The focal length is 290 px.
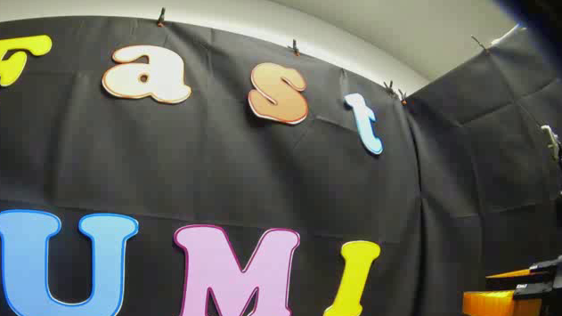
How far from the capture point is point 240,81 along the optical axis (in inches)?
34.68

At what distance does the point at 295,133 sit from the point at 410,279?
0.805 m

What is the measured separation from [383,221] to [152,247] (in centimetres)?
80.1

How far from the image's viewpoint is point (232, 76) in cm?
87.1

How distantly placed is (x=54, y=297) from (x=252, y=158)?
630 mm

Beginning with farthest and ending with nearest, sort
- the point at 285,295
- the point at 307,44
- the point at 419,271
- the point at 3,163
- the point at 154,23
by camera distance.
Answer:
the point at 307,44, the point at 419,271, the point at 154,23, the point at 285,295, the point at 3,163

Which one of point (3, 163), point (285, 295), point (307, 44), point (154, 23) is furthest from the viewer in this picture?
point (307, 44)

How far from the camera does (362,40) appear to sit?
171.0 cm

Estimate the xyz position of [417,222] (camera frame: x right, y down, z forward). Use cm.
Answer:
(61.2, 25.3, 112.3)

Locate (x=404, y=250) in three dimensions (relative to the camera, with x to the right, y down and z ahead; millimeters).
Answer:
(527, 363, 1033)

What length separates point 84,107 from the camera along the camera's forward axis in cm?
56.9

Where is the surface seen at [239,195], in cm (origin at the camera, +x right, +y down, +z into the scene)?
(-10.6, 10.7, 72.0)

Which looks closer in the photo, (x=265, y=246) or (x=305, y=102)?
(x=265, y=246)

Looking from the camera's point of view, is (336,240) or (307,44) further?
(307,44)

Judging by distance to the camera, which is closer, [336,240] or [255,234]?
[255,234]

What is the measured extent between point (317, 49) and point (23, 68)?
3.836 ft

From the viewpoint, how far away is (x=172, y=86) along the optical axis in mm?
734

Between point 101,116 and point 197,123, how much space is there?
245 millimetres

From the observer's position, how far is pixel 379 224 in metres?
0.982

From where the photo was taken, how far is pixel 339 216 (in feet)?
2.900

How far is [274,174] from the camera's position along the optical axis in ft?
2.642

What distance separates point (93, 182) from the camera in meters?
0.524

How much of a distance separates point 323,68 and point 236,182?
2.356 ft
